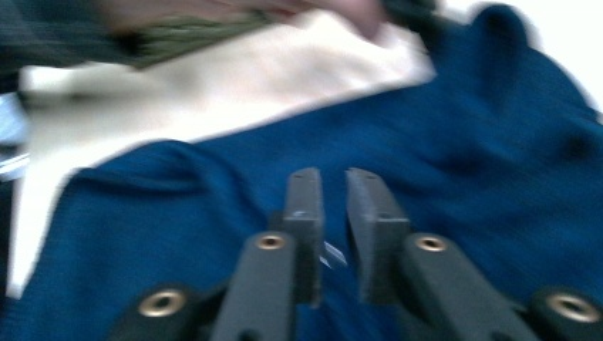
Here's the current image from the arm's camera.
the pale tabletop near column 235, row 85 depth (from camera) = 25.0 centimetres
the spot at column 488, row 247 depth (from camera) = 14.7 centimetres
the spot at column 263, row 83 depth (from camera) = 24.9 centimetres
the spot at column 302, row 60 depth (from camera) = 26.0 centimetres
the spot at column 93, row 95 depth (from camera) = 26.2 centimetres
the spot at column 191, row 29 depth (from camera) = 28.2 centimetres
